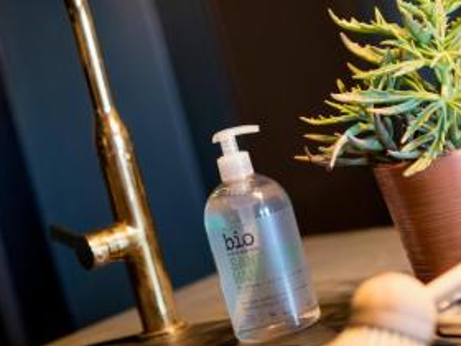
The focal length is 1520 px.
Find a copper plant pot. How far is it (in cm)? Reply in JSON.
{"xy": [455, 201], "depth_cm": 134.6}
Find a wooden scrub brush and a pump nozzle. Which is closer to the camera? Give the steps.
Wooden scrub brush: pixel (417, 303), depth ~ 106.1 cm
Pump nozzle: pixel (232, 154), depth ~ 144.4 cm
Depths: 106.1 < 144.4
Answer: wooden scrub brush
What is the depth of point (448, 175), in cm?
134.3
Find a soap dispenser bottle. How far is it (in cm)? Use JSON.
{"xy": [257, 247], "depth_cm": 141.2}
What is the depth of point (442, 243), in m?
1.358
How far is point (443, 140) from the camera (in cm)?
134.4
